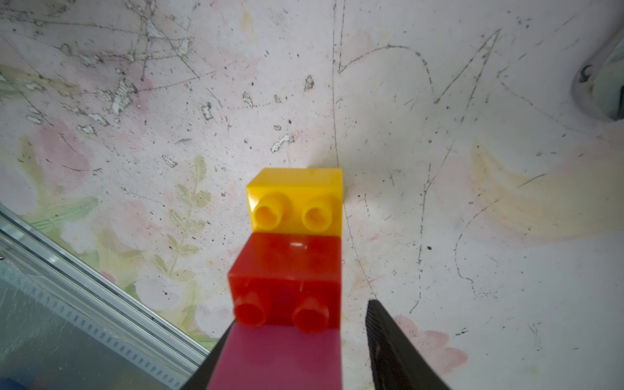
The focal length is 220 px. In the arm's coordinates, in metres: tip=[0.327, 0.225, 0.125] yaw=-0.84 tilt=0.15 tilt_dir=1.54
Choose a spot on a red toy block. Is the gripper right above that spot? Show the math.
Red toy block: pixel (284, 272)
Spot straight below the gripper: (323, 204)
Gap right in the image ≈ -0.004 m
Gap up in the image ≈ 0.039 m, after correcting for the viewing angle (in raw pixels, the point is below the landing spot)
Image right, in the arm's axes = (cos(yaw), sin(yaw)) = (cos(-0.84), sin(-0.84)) = (0.667, -0.745)
Image up, in the arm's axes = (-sin(yaw), cos(yaw)) = (0.745, 0.667)
Move = gap right × image right + gap up × image up = -0.004 × (0.667, -0.745) + 0.039 × (0.745, 0.667) = (0.026, 0.029) m
Goal = tip + move = (0.327, 0.225) + (0.026, 0.029) = (0.353, 0.254) m
Length of the move = √(0.026² + 0.029²) = 0.039 m
Lined up (within 0.02 m)? 0.039 ≥ 0.02, so no
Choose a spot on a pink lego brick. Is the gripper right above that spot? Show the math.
Pink lego brick: pixel (271, 358)
Spot straight below the gripper: (323, 204)
Gap right in the image ≈ -0.006 m
Gap up in the image ≈ 0.022 m, after correcting for the viewing angle (in raw pixels, the point is below the landing spot)
Image right, in the arm's axes = (cos(yaw), sin(yaw)) = (cos(-0.84), sin(-0.84)) = (0.667, -0.745)
Image up, in the arm's axes = (-sin(yaw), cos(yaw)) = (0.745, 0.667)
Move = gap right × image right + gap up × image up = -0.006 × (0.667, -0.745) + 0.022 × (0.745, 0.667) = (0.012, 0.019) m
Goal = tip + move = (0.327, 0.225) + (0.012, 0.019) = (0.339, 0.244) m
Length of the move = √(0.012² + 0.019²) = 0.022 m
Lined up (within 0.02 m)? 0.022 ≥ 0.02, so no
